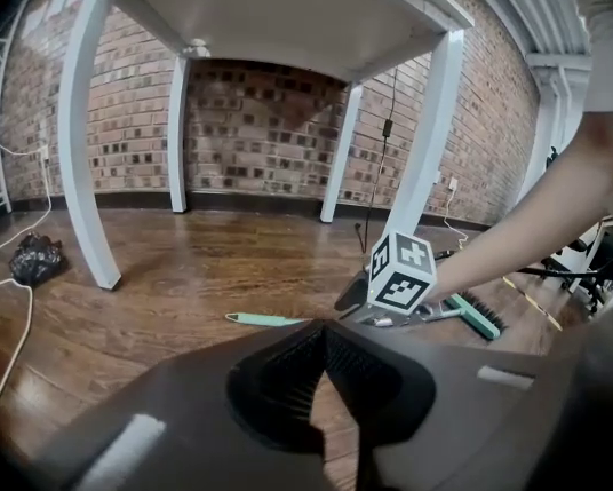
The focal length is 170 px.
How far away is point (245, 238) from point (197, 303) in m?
0.32

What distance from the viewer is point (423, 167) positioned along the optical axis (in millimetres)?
285

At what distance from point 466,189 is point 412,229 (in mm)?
1431

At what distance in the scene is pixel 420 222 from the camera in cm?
115.3

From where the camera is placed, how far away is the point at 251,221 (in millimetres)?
775

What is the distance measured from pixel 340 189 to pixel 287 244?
47.1 centimetres

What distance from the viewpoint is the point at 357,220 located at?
3.312 feet

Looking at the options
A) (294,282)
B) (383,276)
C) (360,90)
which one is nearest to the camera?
(383,276)

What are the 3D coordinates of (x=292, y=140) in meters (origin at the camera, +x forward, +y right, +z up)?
(0.725, -0.074, 0.489)

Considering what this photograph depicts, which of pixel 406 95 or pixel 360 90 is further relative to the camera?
pixel 406 95

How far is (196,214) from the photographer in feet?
2.47

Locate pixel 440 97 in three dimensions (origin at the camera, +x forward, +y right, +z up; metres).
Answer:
(0.213, 0.261, 0.292)

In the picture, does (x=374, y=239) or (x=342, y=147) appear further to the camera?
(x=374, y=239)

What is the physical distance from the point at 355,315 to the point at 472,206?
74.27 inches

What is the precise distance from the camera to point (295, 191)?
2.832ft

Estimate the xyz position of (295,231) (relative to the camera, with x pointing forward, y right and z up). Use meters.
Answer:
(0.750, -0.048, 0.060)

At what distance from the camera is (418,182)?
0.988 feet

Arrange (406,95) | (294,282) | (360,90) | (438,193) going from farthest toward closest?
(438,193), (406,95), (360,90), (294,282)

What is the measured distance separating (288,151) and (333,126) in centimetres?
25.2

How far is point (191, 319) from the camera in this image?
1.057ft

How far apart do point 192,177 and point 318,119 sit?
2.154 ft

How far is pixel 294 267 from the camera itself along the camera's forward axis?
1.760ft

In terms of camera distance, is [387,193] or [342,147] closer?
[342,147]
